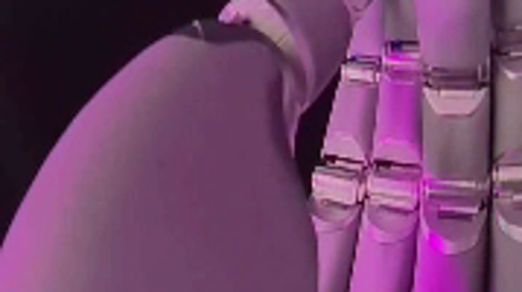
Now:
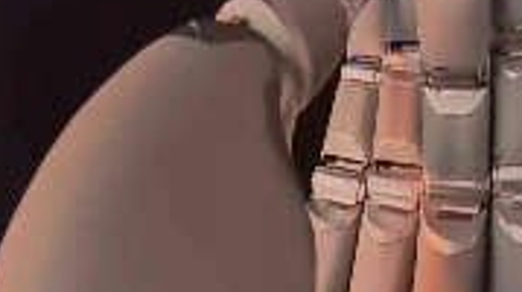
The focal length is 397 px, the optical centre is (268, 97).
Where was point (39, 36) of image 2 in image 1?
[47, 12]
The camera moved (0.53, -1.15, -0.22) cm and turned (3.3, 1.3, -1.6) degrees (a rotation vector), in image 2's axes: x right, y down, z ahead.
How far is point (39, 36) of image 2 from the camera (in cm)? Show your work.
Match in image 1: (47, 12)
Lens distortion: too large to triangulate
Depth by eye ~ 83.5 cm
